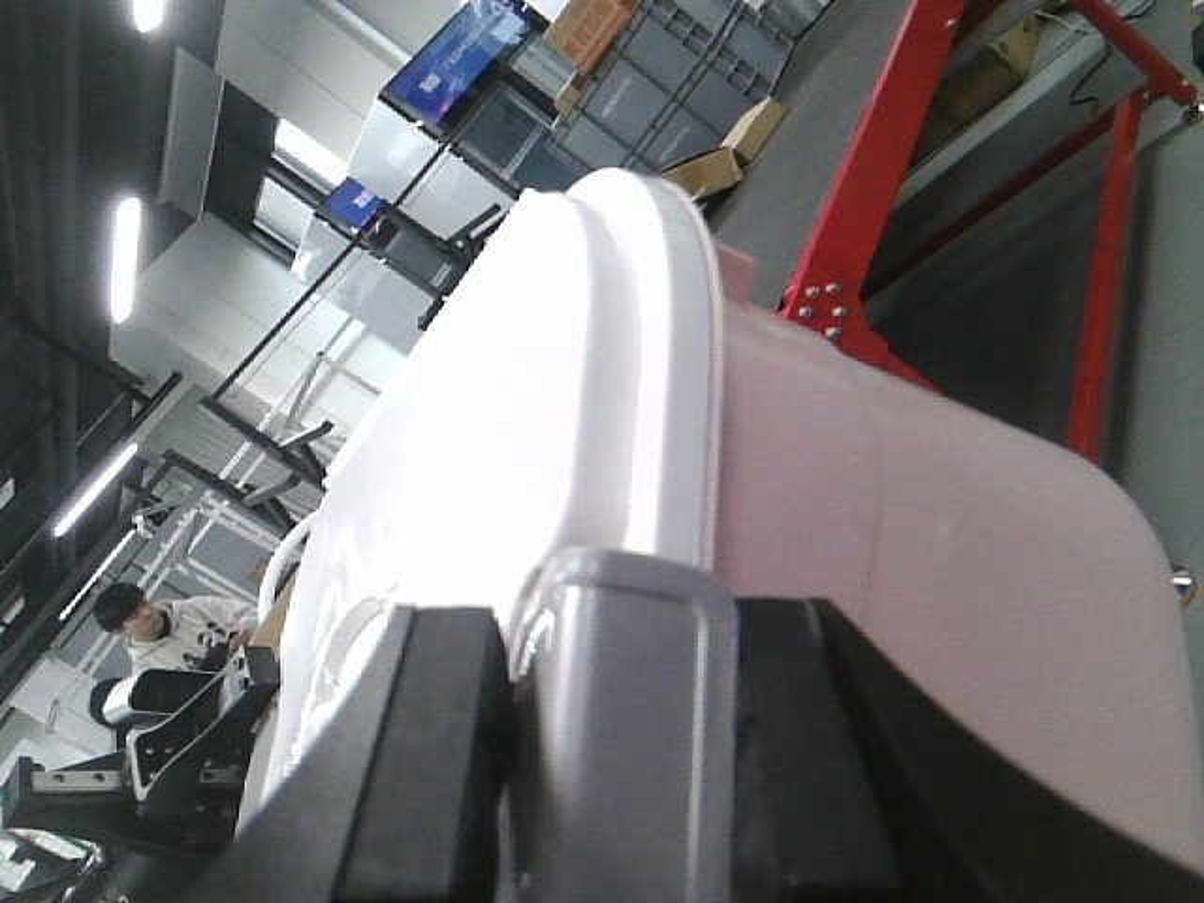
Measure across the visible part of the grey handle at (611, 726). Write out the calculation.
Real size ≈ 2.2 cm
Edges: (519, 725), (731, 728)
Size in the image = √((731 - 519)² + (728 - 725)²) = 212 px
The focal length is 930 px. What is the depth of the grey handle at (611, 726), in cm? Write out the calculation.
Distance = focal length · real size / size in the image = 930 · 2.2 / 212 = 9.7 cm
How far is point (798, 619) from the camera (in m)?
0.098
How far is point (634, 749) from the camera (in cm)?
8.8
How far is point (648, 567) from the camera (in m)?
0.099
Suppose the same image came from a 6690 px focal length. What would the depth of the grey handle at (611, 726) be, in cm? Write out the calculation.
Distance = focal length · real size / size in the image = 6690 · 2.2 / 212 = 69.4 cm
